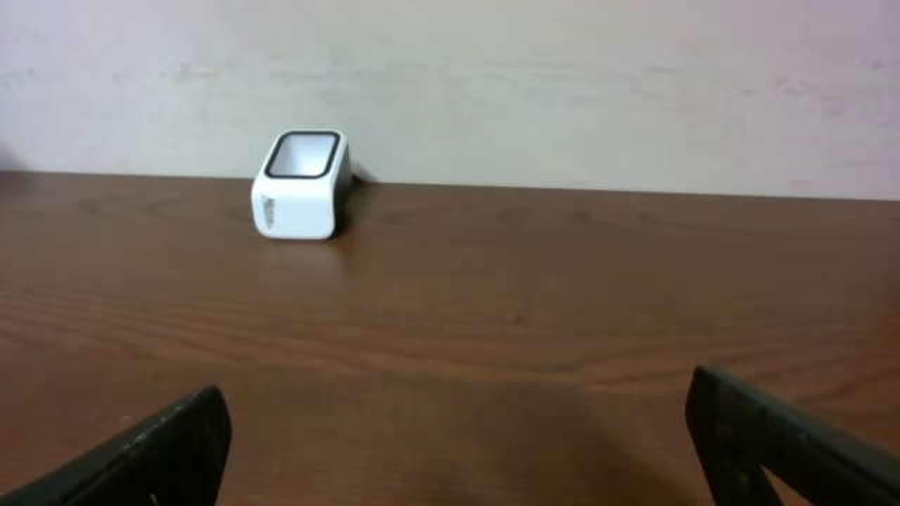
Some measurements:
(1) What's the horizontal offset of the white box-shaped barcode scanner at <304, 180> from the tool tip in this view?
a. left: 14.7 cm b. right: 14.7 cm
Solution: a
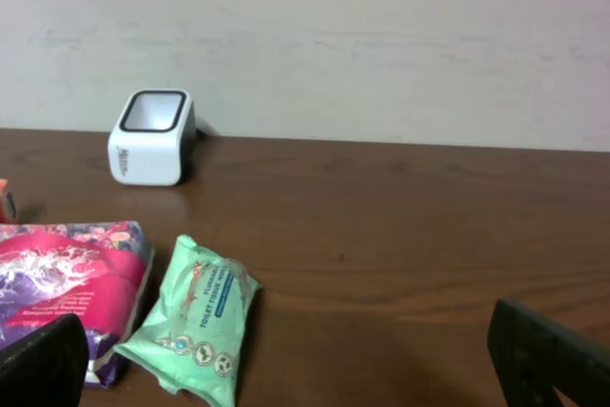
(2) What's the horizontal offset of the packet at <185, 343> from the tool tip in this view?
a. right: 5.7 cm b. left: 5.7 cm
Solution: b
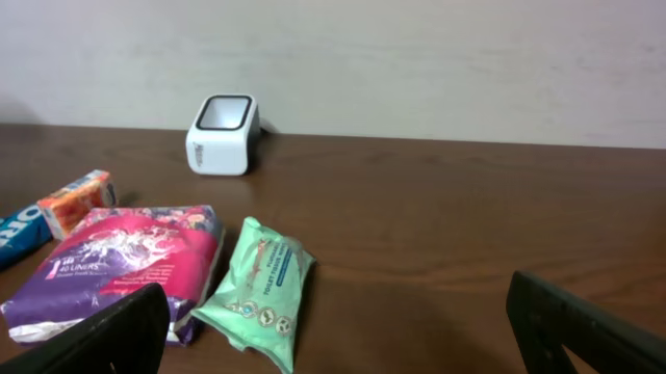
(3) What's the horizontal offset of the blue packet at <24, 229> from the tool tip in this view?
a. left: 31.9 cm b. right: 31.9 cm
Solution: a
